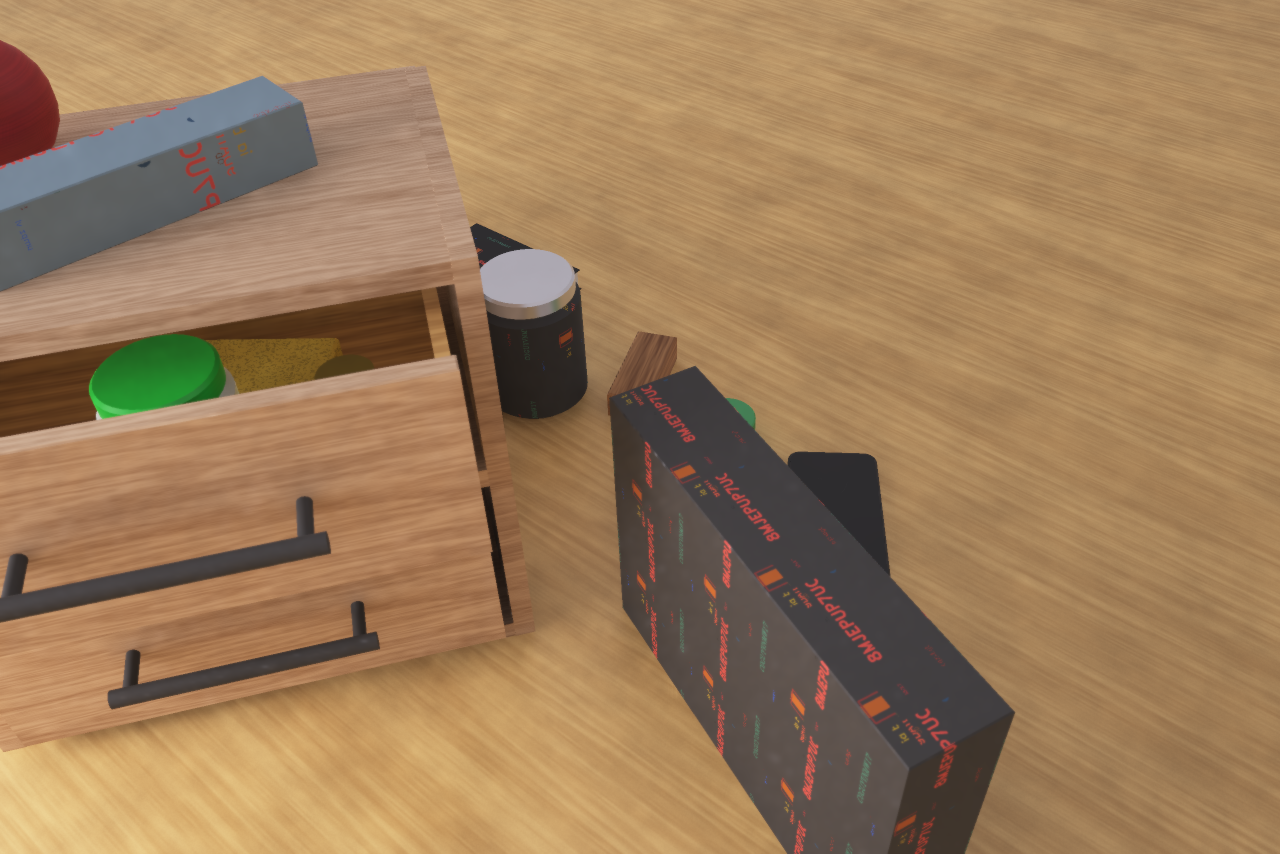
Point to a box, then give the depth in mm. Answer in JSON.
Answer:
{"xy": [793, 637], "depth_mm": 515}

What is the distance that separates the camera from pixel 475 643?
2.383ft

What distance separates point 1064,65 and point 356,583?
1123mm

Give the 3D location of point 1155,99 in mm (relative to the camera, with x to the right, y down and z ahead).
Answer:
(601, -382, 1289)

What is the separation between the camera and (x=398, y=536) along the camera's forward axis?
1.866ft

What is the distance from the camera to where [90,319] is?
1.701ft

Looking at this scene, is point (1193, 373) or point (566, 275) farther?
point (1193, 373)

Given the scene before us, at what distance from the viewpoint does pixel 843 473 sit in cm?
84.3

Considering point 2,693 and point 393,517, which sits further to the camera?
point 2,693

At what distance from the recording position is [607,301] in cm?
102.9

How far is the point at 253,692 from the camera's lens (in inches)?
27.63

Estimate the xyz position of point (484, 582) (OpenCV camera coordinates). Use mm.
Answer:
(-97, 97, 689)

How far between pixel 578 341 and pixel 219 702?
373 mm

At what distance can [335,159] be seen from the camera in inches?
24.56

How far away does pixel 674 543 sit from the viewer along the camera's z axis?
2.033 feet

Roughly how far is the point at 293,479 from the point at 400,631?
20.3 centimetres

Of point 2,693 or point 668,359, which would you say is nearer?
point 2,693

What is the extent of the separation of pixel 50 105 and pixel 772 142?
80.7cm
